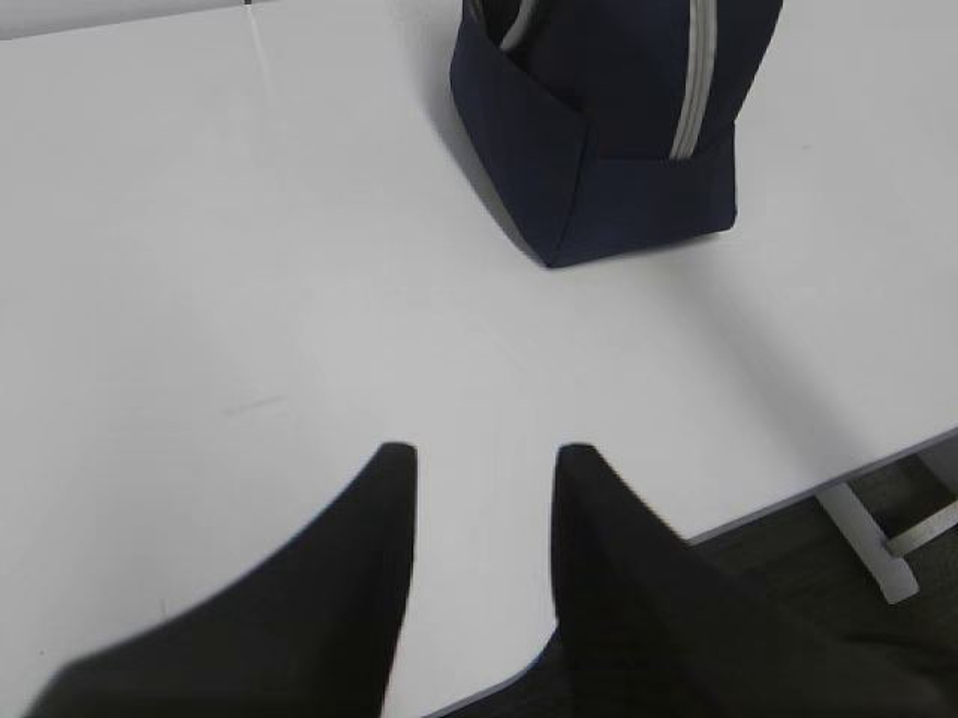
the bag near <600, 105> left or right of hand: right
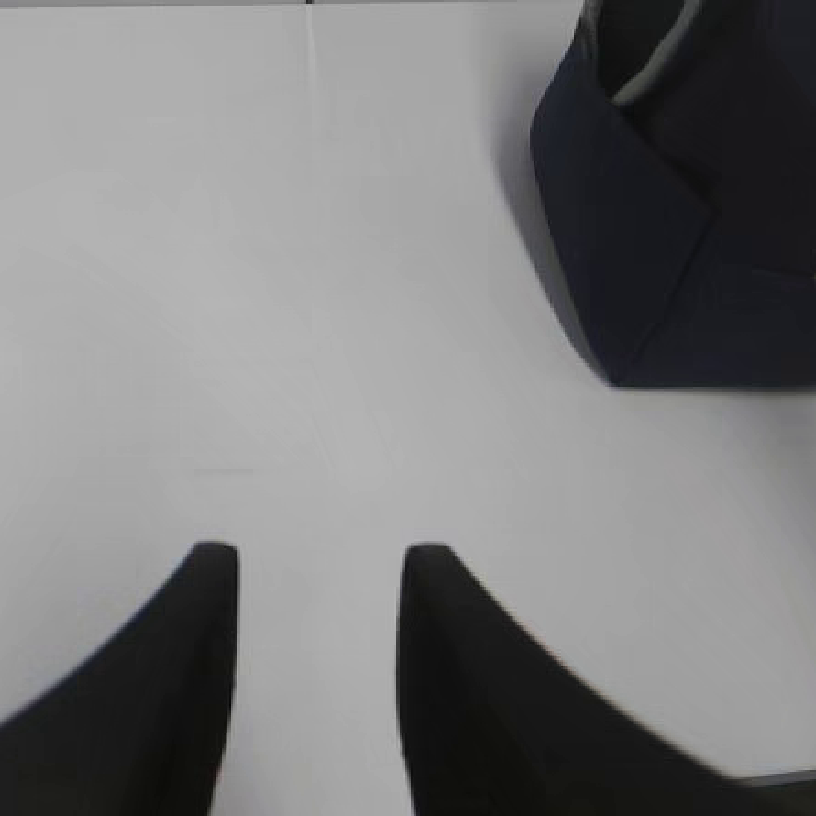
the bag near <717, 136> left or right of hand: right
